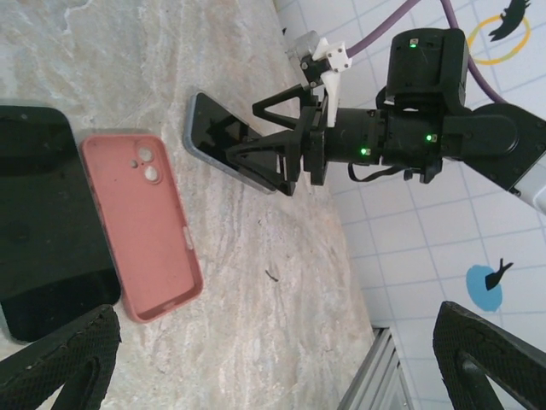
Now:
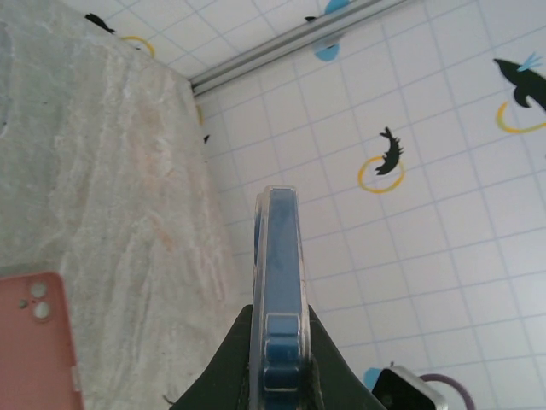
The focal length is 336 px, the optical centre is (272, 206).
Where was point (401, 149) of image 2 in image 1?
[527, 1]
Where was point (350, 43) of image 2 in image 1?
out of view
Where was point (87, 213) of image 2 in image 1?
[178, 89]
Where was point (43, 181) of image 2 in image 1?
[134, 51]
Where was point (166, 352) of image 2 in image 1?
[265, 232]
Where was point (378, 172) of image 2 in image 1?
[492, 38]
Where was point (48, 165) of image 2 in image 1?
[136, 36]
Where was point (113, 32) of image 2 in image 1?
out of view
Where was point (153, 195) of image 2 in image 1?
[237, 79]
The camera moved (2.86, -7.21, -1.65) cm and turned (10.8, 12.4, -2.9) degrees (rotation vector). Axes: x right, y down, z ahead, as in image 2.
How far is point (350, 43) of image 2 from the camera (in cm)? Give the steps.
In image 1: out of view, so can't triangulate
Depth by eye ≈ 61.6 cm
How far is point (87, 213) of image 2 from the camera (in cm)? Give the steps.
In image 1: (178, 89)
Lens distortion: small
Without the rotation = (178, 89) rotated by (-10.8, -12.4, 2.9) degrees = (105, 143)
Shift in y = 143 - 213 = -70 px
Pixels from centre = 143 - 206 = -63 px
Depth = (focal length · move down - pixels from centre · move ahead) / shift = (336 · (-7.21) - (-63) · (-1.65)) / (-70) = (-2422.56 - 103.95) / (-70) = -2526.51 / (-70) = 36.1 cm
